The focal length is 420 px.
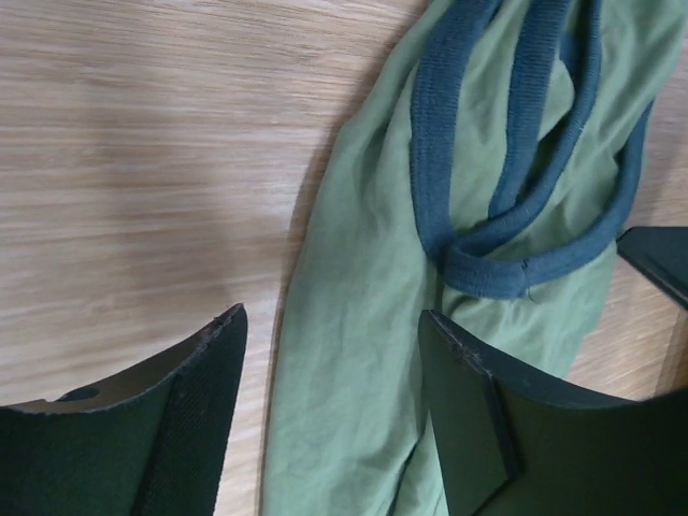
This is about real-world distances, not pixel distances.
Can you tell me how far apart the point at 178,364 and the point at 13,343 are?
7.3 centimetres

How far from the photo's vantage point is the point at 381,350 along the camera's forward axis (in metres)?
0.194

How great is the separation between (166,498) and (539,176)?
195mm

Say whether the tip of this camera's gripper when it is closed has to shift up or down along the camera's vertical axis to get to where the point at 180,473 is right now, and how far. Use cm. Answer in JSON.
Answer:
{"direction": "down", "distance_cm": 2.3}

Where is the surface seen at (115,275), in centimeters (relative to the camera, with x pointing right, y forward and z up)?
(-7.3, 13.3, -0.5)

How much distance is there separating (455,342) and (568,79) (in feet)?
0.506

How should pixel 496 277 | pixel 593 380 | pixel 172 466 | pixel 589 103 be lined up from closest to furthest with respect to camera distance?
pixel 172 466 → pixel 496 277 → pixel 589 103 → pixel 593 380

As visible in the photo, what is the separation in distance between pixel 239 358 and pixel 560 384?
3.50 inches

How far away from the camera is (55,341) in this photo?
0.130 m

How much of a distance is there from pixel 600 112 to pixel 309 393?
0.197 meters

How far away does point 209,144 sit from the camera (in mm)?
135

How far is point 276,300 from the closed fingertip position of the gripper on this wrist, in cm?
2.8

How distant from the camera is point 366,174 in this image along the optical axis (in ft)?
0.532

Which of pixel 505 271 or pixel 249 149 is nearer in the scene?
pixel 249 149

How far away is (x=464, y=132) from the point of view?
161 millimetres

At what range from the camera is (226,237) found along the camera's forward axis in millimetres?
147

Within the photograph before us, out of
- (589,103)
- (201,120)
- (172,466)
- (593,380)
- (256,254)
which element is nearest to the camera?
(172,466)

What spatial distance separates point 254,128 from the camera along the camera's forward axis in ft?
0.462

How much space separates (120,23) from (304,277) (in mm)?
99

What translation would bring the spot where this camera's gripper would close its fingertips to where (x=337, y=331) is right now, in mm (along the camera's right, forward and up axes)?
(0, 32, -12)

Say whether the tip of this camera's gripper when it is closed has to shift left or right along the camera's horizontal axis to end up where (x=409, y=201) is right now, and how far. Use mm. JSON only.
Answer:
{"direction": "right", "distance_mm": 28}

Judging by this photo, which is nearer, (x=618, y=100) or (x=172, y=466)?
(x=172, y=466)

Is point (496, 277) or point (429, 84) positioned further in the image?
point (496, 277)

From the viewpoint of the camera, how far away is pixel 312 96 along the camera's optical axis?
14.8cm

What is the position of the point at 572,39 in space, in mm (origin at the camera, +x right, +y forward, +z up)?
(106, 194, 103)

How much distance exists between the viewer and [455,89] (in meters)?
0.150

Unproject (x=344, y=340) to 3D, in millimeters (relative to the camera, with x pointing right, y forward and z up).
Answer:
(0, 184, -35)
